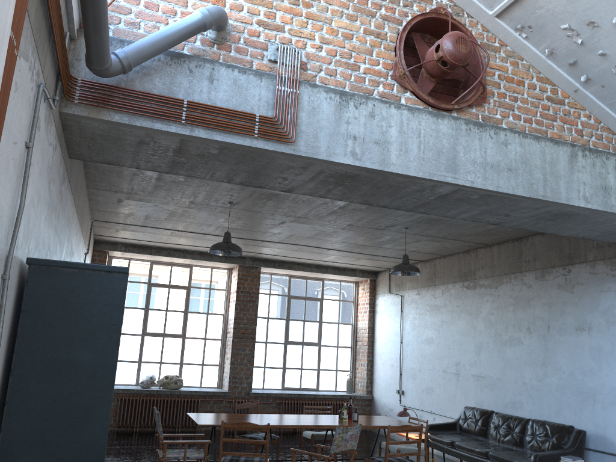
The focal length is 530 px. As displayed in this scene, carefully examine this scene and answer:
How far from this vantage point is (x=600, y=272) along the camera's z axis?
7.39 metres

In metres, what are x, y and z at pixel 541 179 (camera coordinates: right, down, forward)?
(2.31, -0.51, 5.27)

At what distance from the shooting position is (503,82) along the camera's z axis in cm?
547

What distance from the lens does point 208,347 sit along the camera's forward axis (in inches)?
503

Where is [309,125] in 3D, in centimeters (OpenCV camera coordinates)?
(1, -89, 448)

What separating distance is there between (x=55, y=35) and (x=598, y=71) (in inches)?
195

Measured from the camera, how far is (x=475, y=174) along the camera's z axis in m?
5.00

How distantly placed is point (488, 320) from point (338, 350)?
527 centimetres

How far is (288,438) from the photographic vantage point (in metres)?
11.2

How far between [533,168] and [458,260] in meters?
5.43

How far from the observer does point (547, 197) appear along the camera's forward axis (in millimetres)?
5254

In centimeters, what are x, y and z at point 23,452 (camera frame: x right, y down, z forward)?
(-155, 121, 290)

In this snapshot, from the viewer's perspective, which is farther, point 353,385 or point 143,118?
point 353,385

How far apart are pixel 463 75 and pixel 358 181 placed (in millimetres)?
1649

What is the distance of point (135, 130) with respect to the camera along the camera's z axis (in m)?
4.07

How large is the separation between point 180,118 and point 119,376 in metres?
9.47

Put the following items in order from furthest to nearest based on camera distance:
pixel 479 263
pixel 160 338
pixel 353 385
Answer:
pixel 353 385, pixel 160 338, pixel 479 263

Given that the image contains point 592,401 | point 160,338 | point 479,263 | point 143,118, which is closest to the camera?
point 143,118

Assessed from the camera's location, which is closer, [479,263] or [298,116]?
[298,116]

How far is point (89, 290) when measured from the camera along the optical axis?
3.17m

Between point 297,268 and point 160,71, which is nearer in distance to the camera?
point 160,71

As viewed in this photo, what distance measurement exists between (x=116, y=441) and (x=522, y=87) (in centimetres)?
901

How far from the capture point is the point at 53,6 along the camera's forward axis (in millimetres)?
2823
